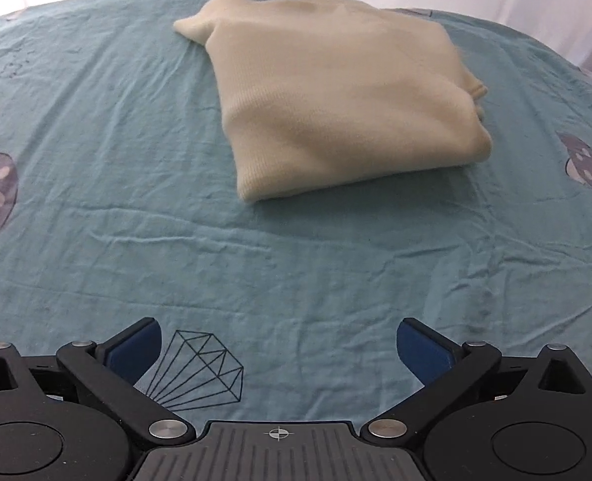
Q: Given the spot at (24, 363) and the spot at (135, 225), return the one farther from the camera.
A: spot at (135, 225)
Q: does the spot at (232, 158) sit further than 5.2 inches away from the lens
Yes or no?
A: Yes
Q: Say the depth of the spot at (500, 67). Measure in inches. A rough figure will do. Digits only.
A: 14
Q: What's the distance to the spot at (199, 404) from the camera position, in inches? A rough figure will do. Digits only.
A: 7
